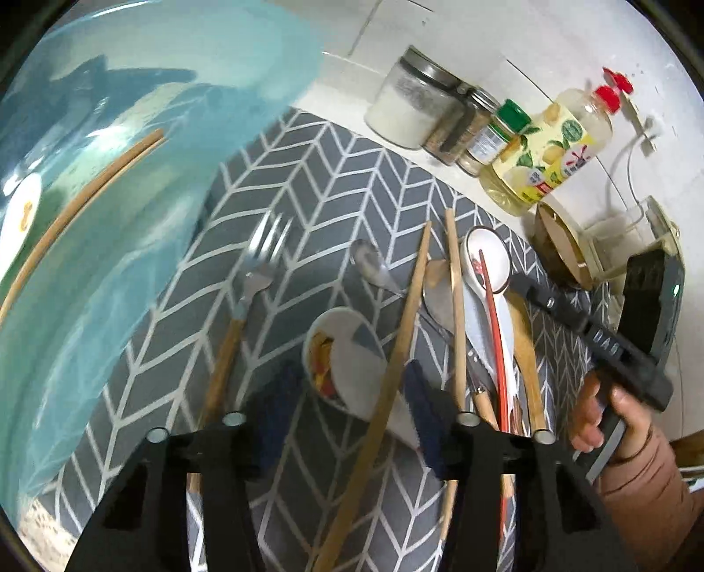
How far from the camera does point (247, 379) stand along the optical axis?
11.8 cm

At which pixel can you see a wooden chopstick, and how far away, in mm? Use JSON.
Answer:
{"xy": [396, 352], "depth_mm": 147}

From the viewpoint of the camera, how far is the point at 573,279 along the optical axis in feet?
0.80

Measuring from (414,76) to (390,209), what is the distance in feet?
0.47

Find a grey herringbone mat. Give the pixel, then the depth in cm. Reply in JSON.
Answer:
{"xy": [334, 175], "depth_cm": 19.3}

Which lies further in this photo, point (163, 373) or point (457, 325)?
point (457, 325)

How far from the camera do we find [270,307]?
137mm

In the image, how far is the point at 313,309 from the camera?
0.478ft

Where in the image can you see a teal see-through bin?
(110, 219)

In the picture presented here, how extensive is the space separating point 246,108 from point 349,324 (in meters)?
0.20

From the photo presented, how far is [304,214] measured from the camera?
0.17 m

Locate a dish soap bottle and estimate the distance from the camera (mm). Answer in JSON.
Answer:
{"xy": [554, 145], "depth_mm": 200}

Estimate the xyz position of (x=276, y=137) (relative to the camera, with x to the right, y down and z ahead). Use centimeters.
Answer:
(-6.1, -12.9, 18.5)

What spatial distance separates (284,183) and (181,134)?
3.89 inches

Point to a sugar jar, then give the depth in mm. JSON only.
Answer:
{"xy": [408, 105], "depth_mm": 214}

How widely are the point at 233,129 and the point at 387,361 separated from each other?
20.7 centimetres

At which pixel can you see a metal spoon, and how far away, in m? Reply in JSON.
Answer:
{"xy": [374, 263], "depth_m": 0.174}

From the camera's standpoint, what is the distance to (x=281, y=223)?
15.9 centimetres

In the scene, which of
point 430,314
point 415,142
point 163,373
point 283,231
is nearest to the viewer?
point 163,373

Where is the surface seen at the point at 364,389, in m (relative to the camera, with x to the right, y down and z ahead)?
(0.007, 0.048, 0.137)

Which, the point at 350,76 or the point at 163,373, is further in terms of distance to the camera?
the point at 350,76

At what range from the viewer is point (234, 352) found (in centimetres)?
12.0

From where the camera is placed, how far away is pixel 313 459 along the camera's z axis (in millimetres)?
115
